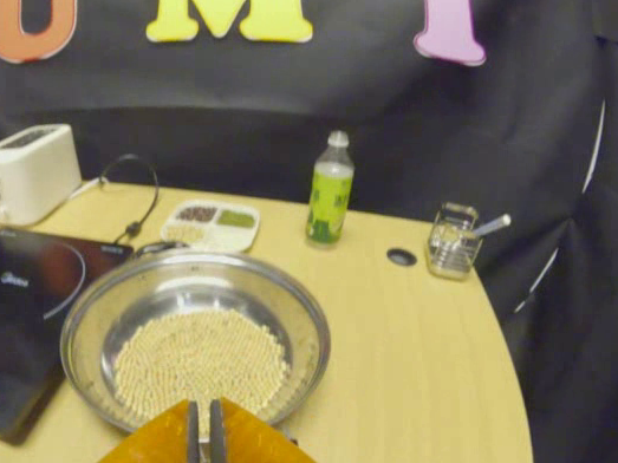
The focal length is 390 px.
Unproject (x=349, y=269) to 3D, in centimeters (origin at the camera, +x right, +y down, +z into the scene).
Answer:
(6.7, 6.9, 61.7)

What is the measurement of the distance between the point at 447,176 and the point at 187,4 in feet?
2.407

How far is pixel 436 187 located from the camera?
89.4cm

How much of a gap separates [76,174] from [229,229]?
0.408 metres

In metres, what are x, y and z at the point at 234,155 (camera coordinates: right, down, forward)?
(-0.163, -0.199, 0.846)

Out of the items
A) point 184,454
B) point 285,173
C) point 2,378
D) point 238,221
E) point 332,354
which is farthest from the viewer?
point 285,173

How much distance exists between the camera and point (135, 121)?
2.565 feet

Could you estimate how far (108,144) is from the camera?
0.799 meters

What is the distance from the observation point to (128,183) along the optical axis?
2.816 feet

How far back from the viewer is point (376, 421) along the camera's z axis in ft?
1.176

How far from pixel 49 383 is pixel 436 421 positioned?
41.2 centimetres

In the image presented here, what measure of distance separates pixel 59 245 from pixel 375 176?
681 mm

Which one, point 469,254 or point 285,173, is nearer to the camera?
point 469,254

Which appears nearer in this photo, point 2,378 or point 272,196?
point 2,378

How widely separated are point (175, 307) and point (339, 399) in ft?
0.744

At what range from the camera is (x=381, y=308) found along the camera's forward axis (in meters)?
0.537

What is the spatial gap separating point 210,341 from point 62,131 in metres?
0.605

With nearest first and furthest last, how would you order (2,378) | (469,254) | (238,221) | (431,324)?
(2,378), (431,324), (469,254), (238,221)

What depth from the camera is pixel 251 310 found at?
43.9cm

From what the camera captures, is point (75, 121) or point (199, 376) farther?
point (75, 121)

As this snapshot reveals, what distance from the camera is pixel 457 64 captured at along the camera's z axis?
73.7cm

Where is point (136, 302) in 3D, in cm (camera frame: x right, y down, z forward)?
(-19.7, 9.5, 40.2)

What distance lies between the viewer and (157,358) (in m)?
0.360
